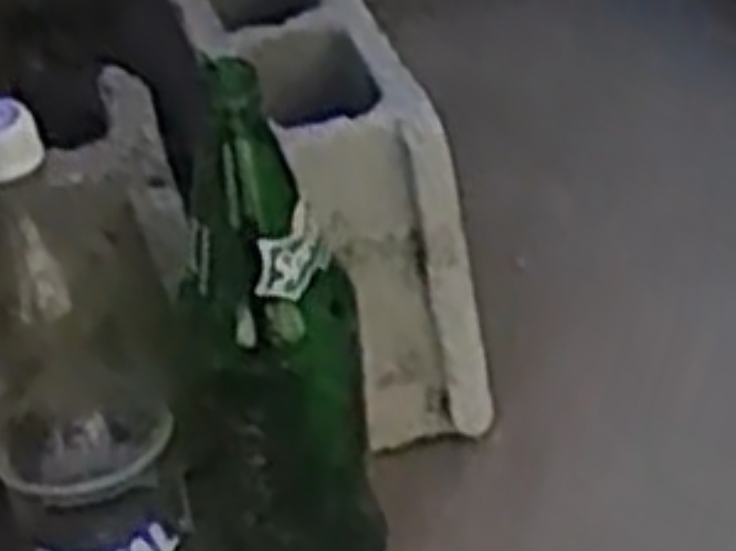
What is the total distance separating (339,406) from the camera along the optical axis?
0.830 metres

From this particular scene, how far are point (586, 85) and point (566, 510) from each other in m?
0.472

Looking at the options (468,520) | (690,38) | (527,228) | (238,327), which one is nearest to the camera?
(238,327)

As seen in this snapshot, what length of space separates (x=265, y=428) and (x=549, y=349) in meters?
0.268

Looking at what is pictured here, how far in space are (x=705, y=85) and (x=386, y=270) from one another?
1.507 feet

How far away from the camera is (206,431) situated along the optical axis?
0.824m

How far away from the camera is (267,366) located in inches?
31.43

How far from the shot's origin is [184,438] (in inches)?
32.48

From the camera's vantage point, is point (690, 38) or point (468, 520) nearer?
point (468, 520)

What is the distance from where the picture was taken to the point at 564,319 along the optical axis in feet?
3.469

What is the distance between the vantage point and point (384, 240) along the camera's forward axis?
90.8 cm

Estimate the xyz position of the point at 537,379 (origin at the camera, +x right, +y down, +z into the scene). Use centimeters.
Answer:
(9.6, 5.9, 100.4)

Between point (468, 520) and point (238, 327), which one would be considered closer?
point (238, 327)

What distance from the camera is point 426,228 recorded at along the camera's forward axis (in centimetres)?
90.0

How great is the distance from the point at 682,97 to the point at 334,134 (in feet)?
1.519

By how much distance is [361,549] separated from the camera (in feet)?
2.854

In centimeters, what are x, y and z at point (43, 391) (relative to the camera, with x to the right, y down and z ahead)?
(-14.8, 5.3, 81.9)

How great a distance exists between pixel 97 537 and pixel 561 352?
321mm

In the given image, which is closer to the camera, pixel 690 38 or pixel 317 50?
pixel 317 50

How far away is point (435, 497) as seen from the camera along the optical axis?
0.946m

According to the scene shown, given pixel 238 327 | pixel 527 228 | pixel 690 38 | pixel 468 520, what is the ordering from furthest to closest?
pixel 690 38 → pixel 527 228 → pixel 468 520 → pixel 238 327

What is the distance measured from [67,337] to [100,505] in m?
0.100

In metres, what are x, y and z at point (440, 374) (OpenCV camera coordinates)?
(0.039, 0.053, 0.953)
